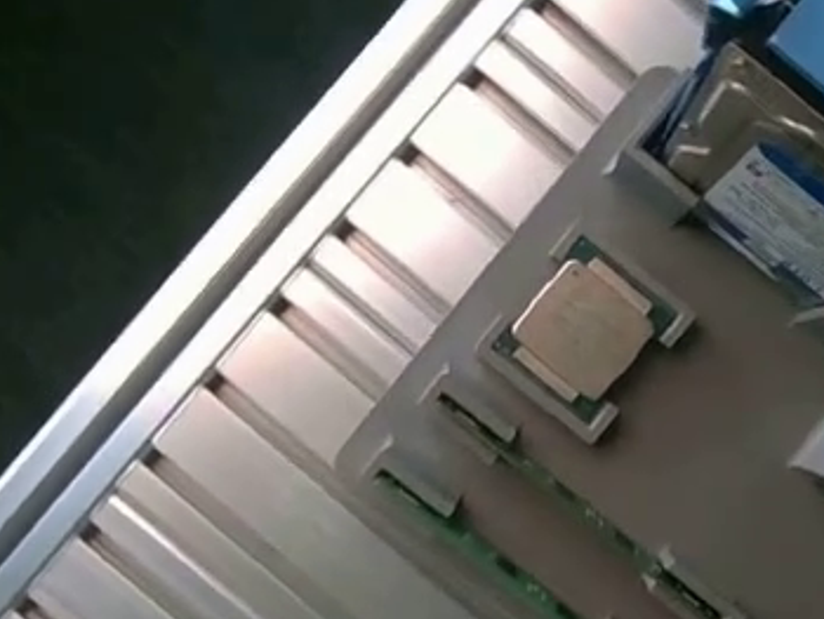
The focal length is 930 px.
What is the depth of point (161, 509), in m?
0.371
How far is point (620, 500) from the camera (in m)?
0.364
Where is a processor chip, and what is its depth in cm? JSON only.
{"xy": [582, 328], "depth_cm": 35.0}
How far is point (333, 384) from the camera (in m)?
0.371
